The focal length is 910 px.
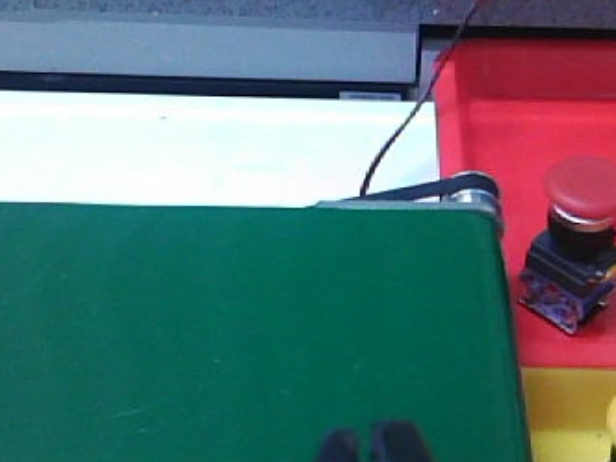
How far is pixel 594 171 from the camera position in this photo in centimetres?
38.1

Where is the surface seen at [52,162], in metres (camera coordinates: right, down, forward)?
(-0.144, -0.039, 0.531)

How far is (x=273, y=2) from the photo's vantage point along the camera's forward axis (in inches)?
20.66

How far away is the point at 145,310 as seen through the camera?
0.35 m

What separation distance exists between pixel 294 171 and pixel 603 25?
19.6 cm

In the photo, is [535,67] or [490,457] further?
[535,67]

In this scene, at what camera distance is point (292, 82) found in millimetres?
578

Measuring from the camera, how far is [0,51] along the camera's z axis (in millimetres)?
580

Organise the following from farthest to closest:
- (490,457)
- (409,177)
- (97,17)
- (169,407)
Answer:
(97,17), (409,177), (169,407), (490,457)

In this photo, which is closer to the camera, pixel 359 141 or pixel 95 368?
pixel 95 368

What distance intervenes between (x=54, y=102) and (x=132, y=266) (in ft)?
0.81

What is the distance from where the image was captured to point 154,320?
34.3 centimetres

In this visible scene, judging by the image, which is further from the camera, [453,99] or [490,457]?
[453,99]

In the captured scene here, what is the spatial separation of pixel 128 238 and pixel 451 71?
0.24 m

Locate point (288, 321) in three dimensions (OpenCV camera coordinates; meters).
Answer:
(-0.007, 0.034, 0.339)

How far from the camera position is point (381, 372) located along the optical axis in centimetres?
32.0

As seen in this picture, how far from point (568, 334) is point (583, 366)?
50 millimetres

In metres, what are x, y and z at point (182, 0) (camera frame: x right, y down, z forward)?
(-0.071, -0.131, 0.529)

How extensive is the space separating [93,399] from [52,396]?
0.047 feet

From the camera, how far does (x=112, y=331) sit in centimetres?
34.0

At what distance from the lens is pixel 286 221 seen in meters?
0.38

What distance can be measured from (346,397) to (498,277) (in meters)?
0.08

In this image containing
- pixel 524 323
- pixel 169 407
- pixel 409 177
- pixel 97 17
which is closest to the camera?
pixel 169 407
